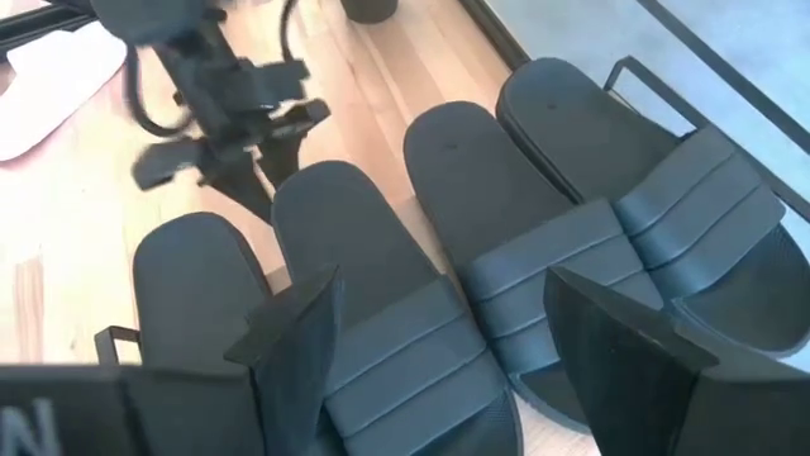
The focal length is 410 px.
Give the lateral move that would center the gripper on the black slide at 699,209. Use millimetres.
right by 150 mm
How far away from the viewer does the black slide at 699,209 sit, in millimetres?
221 mm
